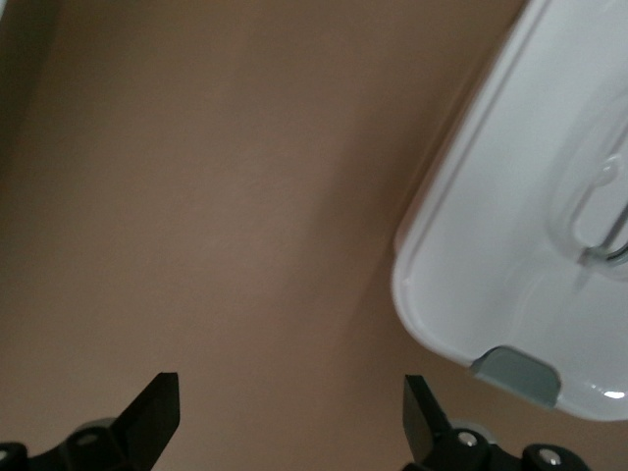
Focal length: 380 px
Prompt: depth of pixel (x=284, y=219) relative to the lid seen at (x=510, y=226), how much more
I need it in inches. Number only.
Response: 4.3

Prompt: The spot seen at (x=517, y=373): less than 20 inches from camera? Answer yes or no.
Response: Yes

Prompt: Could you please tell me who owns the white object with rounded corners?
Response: The photo can't show that.

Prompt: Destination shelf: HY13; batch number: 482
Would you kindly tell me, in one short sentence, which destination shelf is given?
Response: The destination shelf is HY13.

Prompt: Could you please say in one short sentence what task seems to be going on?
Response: The gripper may be approaching the white container, but the exact task isn't clear.

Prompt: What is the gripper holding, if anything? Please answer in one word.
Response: Nothing

